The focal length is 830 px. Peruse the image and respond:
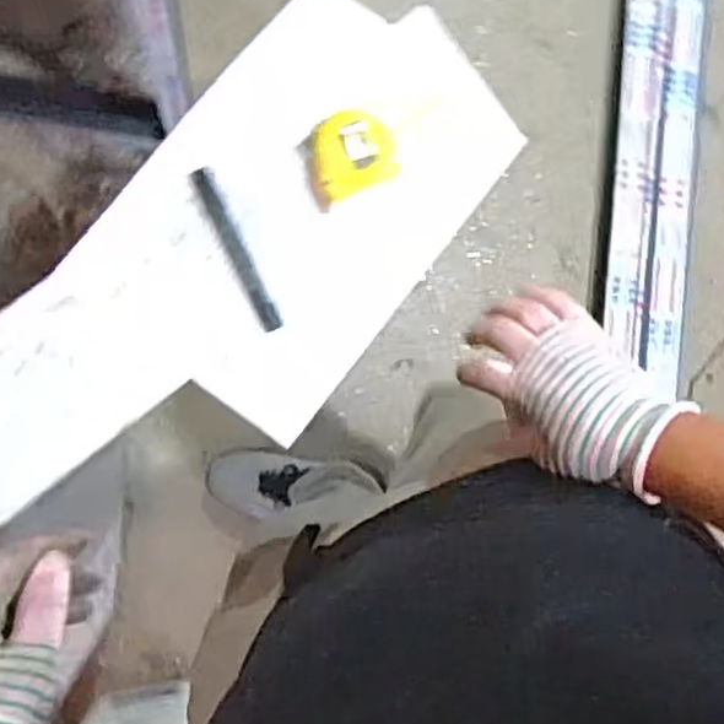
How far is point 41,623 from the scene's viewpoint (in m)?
0.47

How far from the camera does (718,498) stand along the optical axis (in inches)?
18.22

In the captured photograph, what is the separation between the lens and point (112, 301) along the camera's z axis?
0.61 metres

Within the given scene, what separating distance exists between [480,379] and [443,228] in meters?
0.13

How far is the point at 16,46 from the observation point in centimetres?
132.7

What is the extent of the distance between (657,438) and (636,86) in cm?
104.1

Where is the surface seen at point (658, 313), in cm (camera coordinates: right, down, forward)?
(50.6, -8.5, 138.7)

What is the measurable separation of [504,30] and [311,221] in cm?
98.5

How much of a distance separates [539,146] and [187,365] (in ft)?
3.39

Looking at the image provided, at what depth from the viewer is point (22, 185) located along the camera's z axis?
134.0 cm

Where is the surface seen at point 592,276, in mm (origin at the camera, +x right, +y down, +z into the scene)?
(409, -154, 1443)

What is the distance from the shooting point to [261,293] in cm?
60.2

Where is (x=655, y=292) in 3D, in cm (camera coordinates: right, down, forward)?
(50.3, -12.1, 138.5)

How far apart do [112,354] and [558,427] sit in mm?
319

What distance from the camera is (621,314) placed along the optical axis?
1378mm

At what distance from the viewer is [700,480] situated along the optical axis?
1.557ft

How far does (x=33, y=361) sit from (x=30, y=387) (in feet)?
0.06

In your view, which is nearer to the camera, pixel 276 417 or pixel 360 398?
pixel 276 417

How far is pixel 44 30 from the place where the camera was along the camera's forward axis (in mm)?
1291
